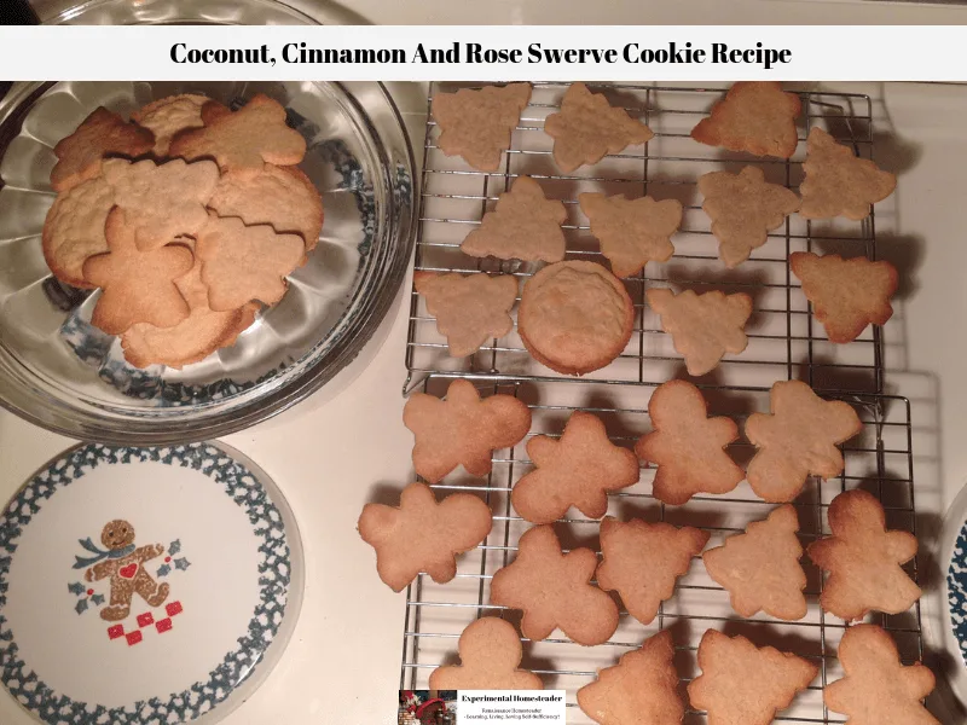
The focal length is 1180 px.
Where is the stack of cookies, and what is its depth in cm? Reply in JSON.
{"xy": [180, 220], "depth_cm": 76.1}
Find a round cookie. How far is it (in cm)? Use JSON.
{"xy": [575, 317], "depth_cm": 79.7}
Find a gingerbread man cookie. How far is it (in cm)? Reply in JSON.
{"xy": [423, 534], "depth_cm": 78.3}
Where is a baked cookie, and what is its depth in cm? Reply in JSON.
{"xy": [187, 330], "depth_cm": 77.9}
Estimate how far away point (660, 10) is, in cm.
89.1
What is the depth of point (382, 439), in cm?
85.0
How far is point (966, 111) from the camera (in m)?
0.893
